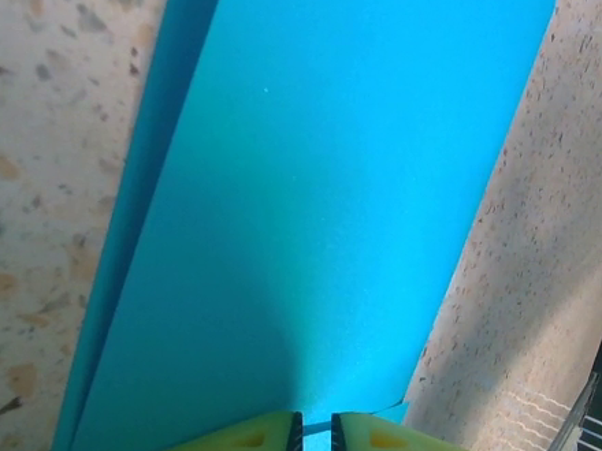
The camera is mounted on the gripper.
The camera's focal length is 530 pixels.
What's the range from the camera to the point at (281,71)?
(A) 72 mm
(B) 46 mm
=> A
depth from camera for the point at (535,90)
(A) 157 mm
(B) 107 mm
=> A
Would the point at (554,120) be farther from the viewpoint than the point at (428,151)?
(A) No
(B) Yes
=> B
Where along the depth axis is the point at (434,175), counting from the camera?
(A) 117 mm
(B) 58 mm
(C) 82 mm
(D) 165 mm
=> A
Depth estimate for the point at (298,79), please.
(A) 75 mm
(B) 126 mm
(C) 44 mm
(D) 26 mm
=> A
